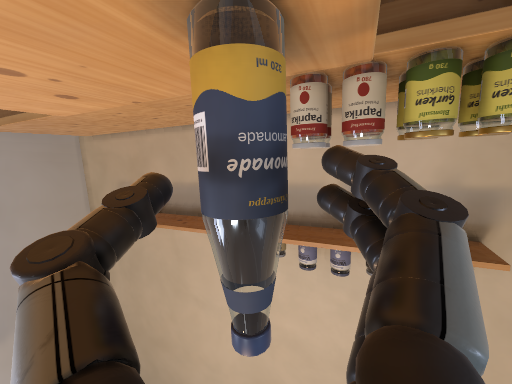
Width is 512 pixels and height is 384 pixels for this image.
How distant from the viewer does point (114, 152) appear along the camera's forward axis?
1.61 m

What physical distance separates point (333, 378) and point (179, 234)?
3.821 feet

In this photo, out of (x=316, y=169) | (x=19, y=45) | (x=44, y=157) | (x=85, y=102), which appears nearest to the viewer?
(x=19, y=45)

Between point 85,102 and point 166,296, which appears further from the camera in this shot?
point 166,296

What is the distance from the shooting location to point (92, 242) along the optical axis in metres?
0.08

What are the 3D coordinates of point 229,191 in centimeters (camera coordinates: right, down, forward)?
(-1.5, 0.0, 12.8)

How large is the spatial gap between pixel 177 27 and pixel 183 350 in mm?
1997

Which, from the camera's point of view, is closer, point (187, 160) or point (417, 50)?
point (417, 50)

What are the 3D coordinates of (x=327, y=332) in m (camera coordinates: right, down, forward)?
(0.362, 0.712, 1.177)

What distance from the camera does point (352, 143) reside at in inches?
20.45

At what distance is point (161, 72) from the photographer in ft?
0.73

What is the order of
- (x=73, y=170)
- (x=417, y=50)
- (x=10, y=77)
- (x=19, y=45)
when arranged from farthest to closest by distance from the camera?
1. (x=73, y=170)
2. (x=417, y=50)
3. (x=10, y=77)
4. (x=19, y=45)

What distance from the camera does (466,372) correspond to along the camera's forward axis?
0.03m

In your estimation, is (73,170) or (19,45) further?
(73,170)

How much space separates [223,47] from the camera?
0.381 feet

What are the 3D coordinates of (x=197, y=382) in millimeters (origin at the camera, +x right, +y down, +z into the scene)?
(-414, 1349, 1644)

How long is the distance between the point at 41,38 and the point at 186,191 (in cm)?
128.4

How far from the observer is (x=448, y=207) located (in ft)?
0.23

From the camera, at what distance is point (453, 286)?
4.6 cm

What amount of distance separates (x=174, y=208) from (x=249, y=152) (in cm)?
144.0

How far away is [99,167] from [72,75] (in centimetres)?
177.2

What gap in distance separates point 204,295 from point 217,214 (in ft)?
5.01

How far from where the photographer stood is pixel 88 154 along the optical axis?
1729 millimetres
